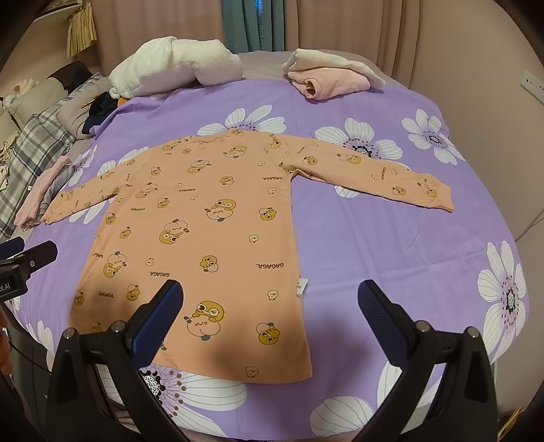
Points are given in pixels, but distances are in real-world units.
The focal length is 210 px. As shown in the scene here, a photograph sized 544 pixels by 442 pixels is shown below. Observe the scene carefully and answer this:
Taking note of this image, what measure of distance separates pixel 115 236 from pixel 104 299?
0.11m

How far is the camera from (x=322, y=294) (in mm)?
232

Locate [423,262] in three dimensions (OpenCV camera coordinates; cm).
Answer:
(22.3, 5.8, 24.6)

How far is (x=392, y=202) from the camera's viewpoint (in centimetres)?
31.6

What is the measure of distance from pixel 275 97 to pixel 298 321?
55.9 centimetres

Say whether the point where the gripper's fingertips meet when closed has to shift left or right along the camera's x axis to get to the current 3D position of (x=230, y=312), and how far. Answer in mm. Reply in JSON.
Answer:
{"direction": "left", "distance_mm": 49}

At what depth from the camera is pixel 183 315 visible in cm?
21.5

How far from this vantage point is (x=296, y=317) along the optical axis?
0.21m

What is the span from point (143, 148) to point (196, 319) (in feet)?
1.60

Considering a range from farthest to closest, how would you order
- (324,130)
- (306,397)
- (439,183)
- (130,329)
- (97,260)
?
(324,130), (439,183), (97,260), (306,397), (130,329)

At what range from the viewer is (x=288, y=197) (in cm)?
32.1

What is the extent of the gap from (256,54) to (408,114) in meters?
0.90

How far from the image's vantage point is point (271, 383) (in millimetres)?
170

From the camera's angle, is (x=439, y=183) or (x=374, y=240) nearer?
(x=374, y=240)

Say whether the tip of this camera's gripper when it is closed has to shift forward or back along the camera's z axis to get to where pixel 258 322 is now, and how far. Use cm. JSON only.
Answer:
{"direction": "forward", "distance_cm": 8.4}

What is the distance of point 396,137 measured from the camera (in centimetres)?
45.2

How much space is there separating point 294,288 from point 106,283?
0.910 ft

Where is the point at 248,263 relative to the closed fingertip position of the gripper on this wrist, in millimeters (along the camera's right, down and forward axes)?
(-32, 14, 130)

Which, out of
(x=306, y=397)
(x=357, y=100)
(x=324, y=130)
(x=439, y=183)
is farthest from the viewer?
(x=357, y=100)

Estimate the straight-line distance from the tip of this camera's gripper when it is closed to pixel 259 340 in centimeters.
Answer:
11.7

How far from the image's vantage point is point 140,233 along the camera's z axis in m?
0.29

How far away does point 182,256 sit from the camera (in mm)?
266

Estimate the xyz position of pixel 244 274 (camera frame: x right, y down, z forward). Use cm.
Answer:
(-3.4, 6.3, 25.0)

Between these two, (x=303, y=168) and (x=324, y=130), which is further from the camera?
(x=324, y=130)

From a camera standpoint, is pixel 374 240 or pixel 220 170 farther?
pixel 220 170

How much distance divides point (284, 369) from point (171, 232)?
24.3cm

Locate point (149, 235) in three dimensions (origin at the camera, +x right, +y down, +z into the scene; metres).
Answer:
(-0.194, 0.019, 0.288)
